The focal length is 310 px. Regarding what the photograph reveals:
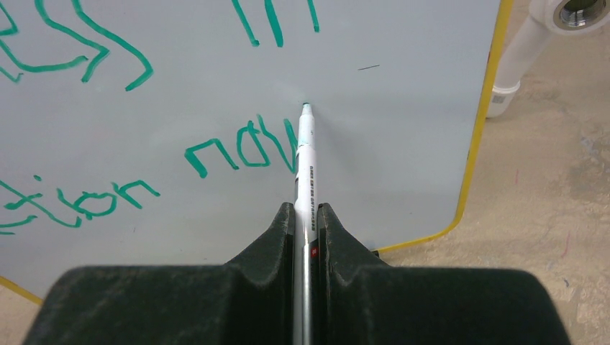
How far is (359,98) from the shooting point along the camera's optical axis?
0.157 m

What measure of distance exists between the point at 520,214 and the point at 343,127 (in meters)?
0.229

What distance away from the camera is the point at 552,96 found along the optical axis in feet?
1.137

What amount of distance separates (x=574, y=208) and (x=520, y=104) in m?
0.125

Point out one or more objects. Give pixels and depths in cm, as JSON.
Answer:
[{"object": "marker", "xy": [306, 169], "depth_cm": 14.0}]

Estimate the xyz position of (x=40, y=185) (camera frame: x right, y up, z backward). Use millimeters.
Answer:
(-153, -5, -174)

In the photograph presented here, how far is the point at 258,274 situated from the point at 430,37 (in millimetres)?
127

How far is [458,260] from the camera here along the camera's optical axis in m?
0.281

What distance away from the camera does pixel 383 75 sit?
0.150 m

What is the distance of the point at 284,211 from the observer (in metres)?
0.135

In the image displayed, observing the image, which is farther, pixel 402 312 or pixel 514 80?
pixel 514 80

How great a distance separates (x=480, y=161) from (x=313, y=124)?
0.797ft

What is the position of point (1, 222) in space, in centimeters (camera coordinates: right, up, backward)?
(-19.1, -2.8, -19.1)

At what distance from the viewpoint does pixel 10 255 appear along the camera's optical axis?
0.697 ft

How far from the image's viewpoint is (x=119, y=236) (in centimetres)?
21.1

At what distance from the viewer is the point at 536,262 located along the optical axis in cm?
27.3

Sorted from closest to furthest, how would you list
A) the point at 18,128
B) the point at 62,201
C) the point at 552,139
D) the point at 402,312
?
the point at 402,312, the point at 18,128, the point at 62,201, the point at 552,139

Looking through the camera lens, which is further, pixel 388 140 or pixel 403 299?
pixel 388 140
